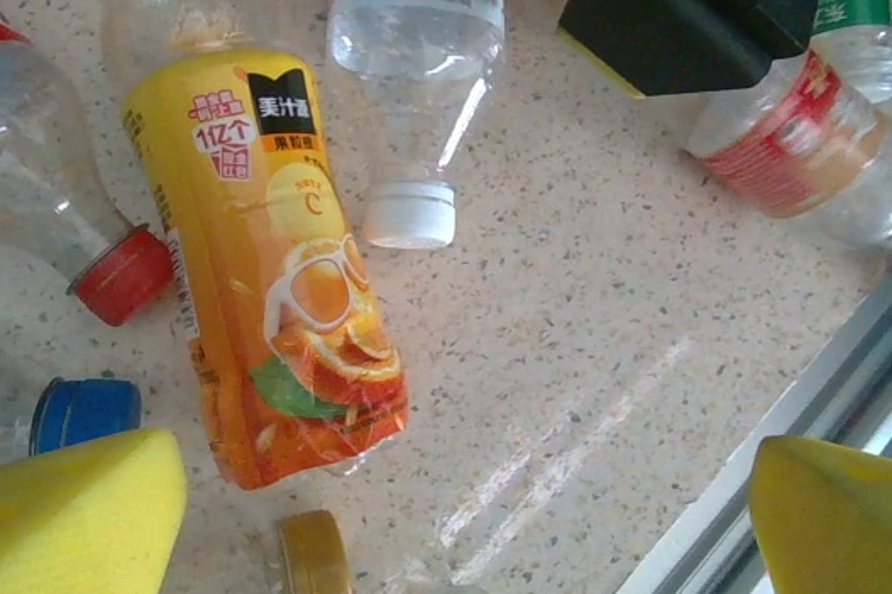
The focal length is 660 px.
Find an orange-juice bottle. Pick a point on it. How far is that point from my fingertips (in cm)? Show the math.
Where the fingertips would meet: at (464, 469), depth ≈ 9.3 cm
Orange-juice bottle: at (295, 359), depth ≈ 18.5 cm
Ahead = object depth - fingertip depth = 18.5 - 9.3 = 9.2 cm
Right of the fingertips ≈ -4.6 cm
Down from the fingertips ≈ 0.3 cm
Total distance = √(ahead² + right² + down²) = √(9.2² + (-4.6)² + 0.3²) = 10.3 cm
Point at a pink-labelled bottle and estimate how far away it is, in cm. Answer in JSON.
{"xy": [5, 173], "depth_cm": 19.3}
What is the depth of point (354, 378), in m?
0.19
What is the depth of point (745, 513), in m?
0.28
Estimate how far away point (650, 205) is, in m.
0.29
